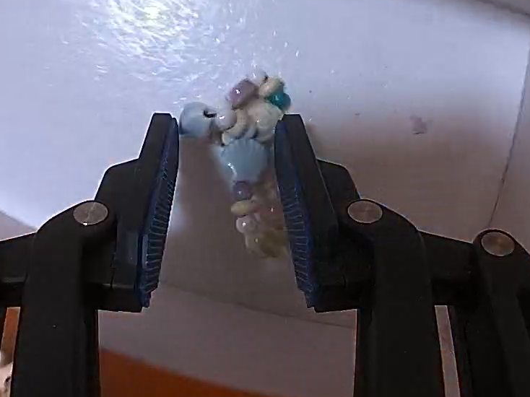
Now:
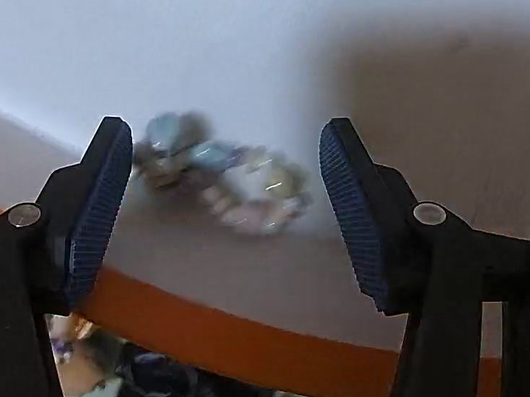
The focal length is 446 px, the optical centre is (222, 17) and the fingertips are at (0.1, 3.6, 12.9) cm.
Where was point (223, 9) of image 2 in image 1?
[201, 100]
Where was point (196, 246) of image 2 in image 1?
[187, 325]
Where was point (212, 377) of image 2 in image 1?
out of view
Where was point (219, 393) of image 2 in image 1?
out of view
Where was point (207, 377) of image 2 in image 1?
out of view
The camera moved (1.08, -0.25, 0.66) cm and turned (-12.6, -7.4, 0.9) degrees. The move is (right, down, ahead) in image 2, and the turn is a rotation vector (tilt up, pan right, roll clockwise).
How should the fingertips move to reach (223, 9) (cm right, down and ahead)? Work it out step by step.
Match in image 1: (201, 100)
Lens distortion: small
With the camera's turn undone = (201, 100) rotated by (12.6, 7.4, -0.9) degrees = (259, 1)
Disparity in x = 259 − 223 = 36 px
Pixels from centre = 259 − 222 = 37 px
Depth = (focal length × move right − pixels from centre × move ahead) ÷ disparity = (446 × 1.08 − 37 × 0.66) ÷ 36 = (481.68 − 24.42) ÷ 36 = 457.26 ÷ 36 = 12.7 cm
Right of the camera = (x − centre x) × depth ÷ focal length = (223 − 222) × 12.7 ÷ 446 = 0.0 cm
Down from the camera = (y − centre y) × depth ÷ focal length = (9 − 17) × 12.7 ÷ 446 = -0.2 cm
From the fingertips = (right, down, depth) − fingertips = (0.0, -0.2, 12.7) − (0.1, 3.6, 12.9) = (-0.1, -3.8, -0.2) cm
Would the fingertips close on that exact spot? no
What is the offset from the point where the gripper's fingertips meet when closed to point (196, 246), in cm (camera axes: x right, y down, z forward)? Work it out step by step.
Match in image 1: (187, 325)
Lens distortion: too large to triangulate
Depth ≈ 11.5 cm
Right of the camera ≈ -0.7 cm
Down from the camera ≈ 6.5 cm
From the fingertips = (right, down, depth) − fingertips = (-0.7, 6.5, 11.5) − (0.1, 3.6, 12.9) = (-0.8, 2.9, -1.4) cm
Would the fingertips close on that exact spot? no
